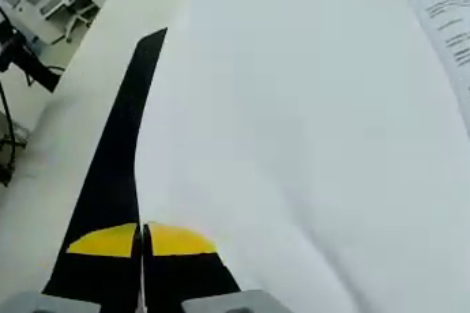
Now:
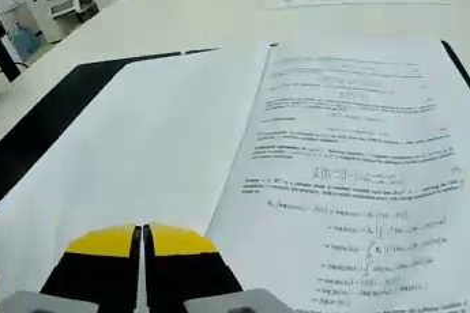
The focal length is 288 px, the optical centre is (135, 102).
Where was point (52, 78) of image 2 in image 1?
[116, 64]
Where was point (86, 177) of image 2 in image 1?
[296, 159]
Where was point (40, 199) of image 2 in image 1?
[240, 215]
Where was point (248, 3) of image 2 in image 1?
out of view
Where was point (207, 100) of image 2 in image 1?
[369, 21]
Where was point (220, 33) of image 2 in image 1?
out of view
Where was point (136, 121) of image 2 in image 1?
[304, 69]
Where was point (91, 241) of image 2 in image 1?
on the gripper
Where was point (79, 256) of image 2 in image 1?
on the gripper
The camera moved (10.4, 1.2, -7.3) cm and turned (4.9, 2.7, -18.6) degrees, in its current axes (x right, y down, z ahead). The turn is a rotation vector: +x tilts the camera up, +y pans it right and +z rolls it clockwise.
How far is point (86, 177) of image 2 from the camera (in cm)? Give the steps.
Same point in image 1: (296, 159)
Lens distortion: too large to triangulate
Depth ≈ 21.3 cm
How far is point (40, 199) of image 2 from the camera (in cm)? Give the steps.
Same point in image 1: (240, 215)
Lens distortion: too large to triangulate
Depth ≈ 21.4 cm
